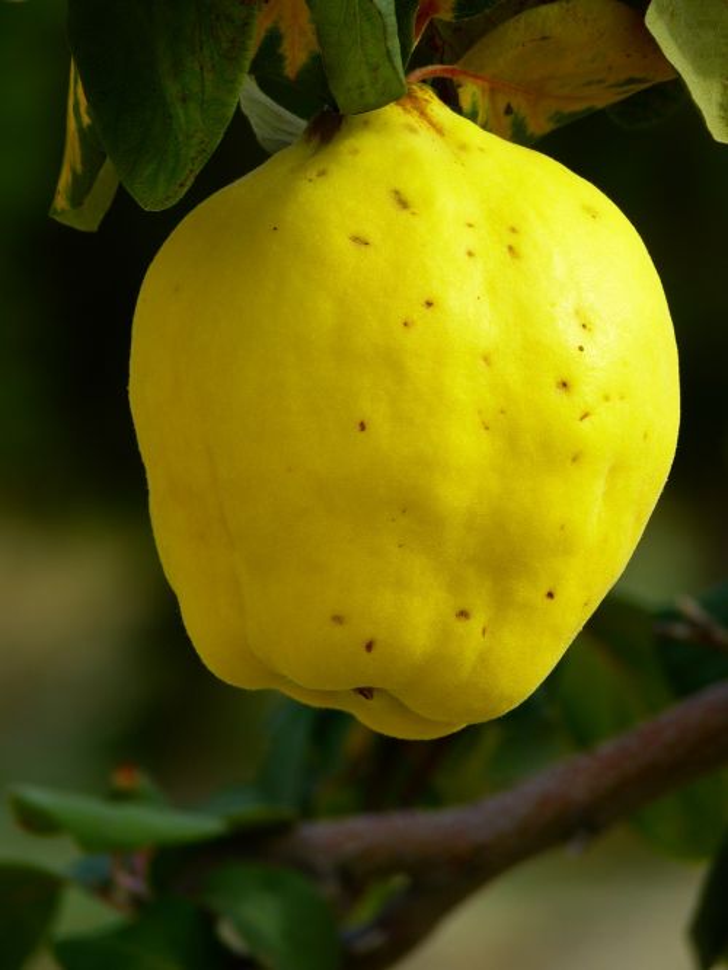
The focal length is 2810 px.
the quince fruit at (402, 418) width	4 inches.
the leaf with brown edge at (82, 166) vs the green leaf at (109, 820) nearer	The leaf with brown edge.
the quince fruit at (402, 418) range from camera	16 inches.
